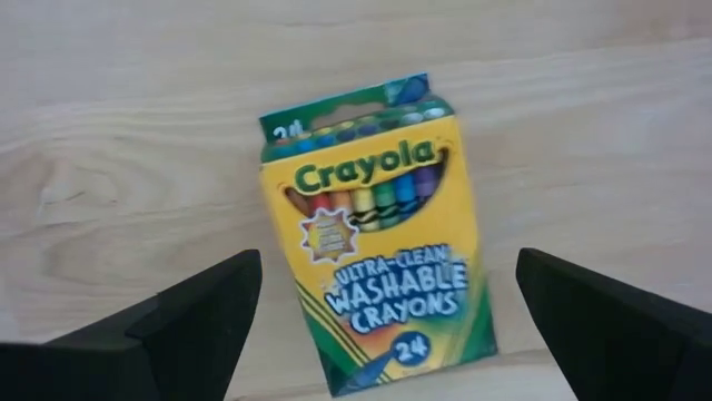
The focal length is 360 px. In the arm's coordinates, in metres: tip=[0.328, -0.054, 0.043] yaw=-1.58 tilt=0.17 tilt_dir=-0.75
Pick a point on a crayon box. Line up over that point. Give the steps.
Crayon box: at (373, 227)
Spot straight below the gripper: (377, 238)
Error right in the image ≈ -0.001 m
Error up in the image ≈ 0.004 m
Image right, in the arm's axes = (cos(yaw), sin(yaw)) = (cos(-1.58), sin(-1.58)) = (-0.009, -1.000)
Image up, in the arm's axes = (-sin(yaw), cos(yaw)) = (1.000, -0.009)
Move = error right × image right + error up × image up = -0.001 × (-0.009, -1.000) + 0.004 × (1.000, -0.009) = (0.004, 0.001) m
Goal = tip + move = (0.328, -0.054) + (0.004, 0.001) = (0.332, -0.053) m
Length of the move = √(0.004² + 0.001²) = 0.004 m
Lined up to begin with (within 0.02 m)? 0.004 < 0.02, so yes
